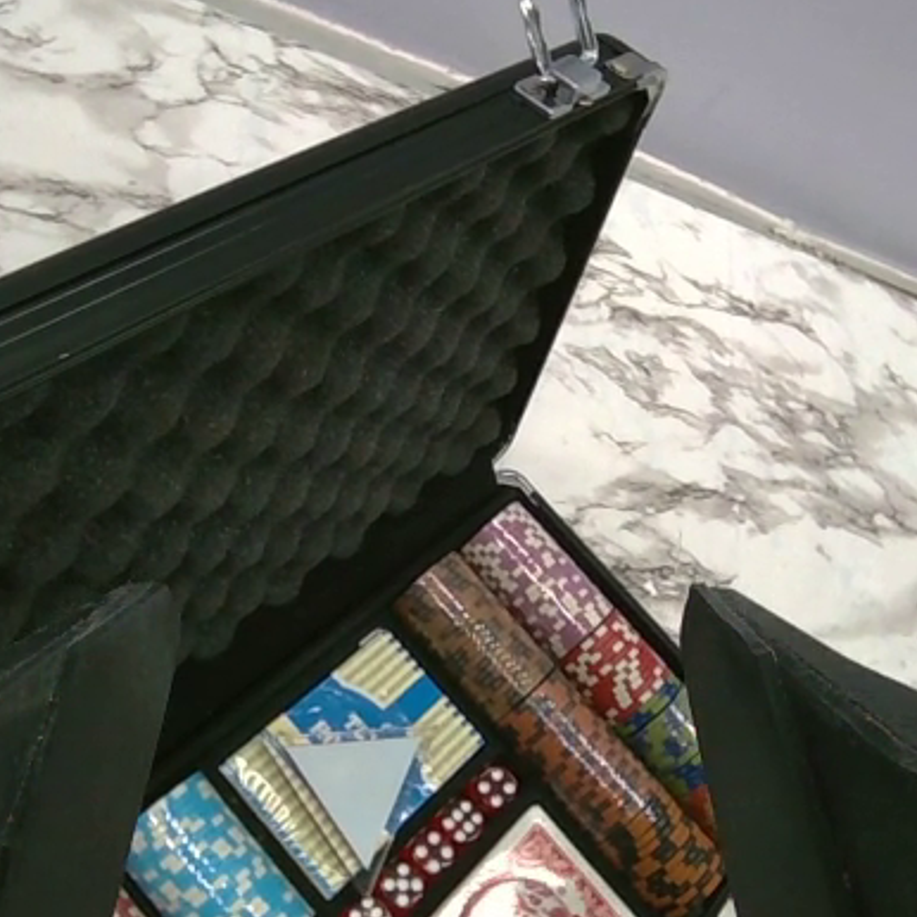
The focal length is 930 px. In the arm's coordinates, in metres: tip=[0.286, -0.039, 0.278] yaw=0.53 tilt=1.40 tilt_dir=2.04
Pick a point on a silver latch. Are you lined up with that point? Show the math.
Silver latch: pixel (568, 81)
Going straight down, the gripper lands at: (227, 833)
Gap right in the image ≈ 0.042 m
Gap up in the image ≈ 0.169 m
Image right, in the arm's axes = (cos(yaw), sin(yaw)) = (cos(0.53), sin(0.53)) = (0.863, 0.506)
Image up, in the arm's axes = (-sin(yaw), cos(yaw)) = (-0.506, 0.863)
Move = gap right * image right + gap up * image up = 0.042 * (0.863, 0.506) + 0.169 * (-0.506, 0.863) = (-0.049, 0.167) m
Target = tip + move = (0.286, -0.039) + (-0.049, 0.167) = (0.237, 0.128) m
Length of the move = sqrt((-0.049)^2 + 0.167^2) = 0.174 m
Lined up (within 0.02 m)? 0.174 >= 0.02, so no
